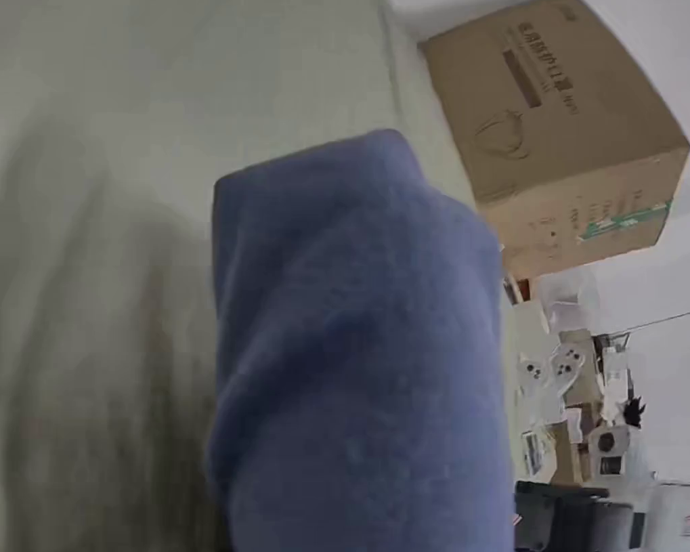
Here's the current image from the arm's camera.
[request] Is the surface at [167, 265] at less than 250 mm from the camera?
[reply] Yes.
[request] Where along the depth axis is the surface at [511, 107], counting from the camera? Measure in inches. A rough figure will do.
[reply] Roughly 31 in.
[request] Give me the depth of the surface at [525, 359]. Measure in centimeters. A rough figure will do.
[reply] Roughly 71 cm.
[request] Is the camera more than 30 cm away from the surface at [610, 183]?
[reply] Yes.
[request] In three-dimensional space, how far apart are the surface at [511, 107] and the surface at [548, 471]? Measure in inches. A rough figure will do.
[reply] Roughly 33 in.
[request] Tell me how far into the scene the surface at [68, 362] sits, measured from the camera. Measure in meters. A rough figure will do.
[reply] Roughly 0.07 m.
